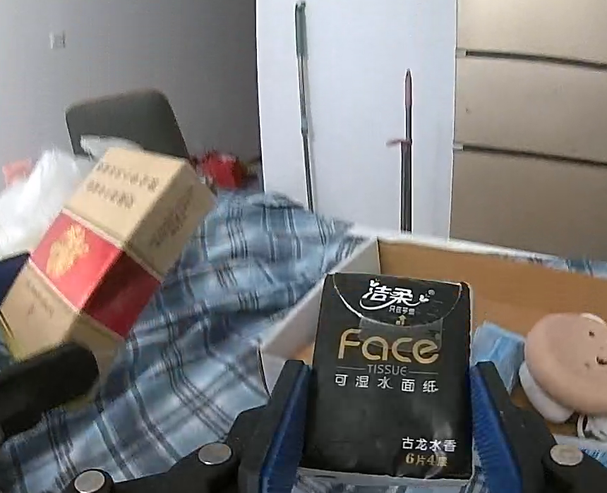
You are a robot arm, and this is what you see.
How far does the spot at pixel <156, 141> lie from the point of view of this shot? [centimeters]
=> 102.9 cm.
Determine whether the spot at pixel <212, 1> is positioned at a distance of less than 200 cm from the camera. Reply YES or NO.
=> NO.
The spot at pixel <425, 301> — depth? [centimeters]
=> 12.6 cm.
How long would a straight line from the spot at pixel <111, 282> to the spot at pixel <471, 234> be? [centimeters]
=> 111.7 cm.
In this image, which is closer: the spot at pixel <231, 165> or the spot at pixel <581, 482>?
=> The spot at pixel <581, 482>.
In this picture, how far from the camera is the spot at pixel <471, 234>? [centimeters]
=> 111.5 cm.
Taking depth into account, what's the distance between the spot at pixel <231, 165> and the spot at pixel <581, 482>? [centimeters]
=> 308.5 cm.
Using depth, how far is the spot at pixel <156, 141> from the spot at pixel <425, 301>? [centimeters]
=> 103.1 cm.
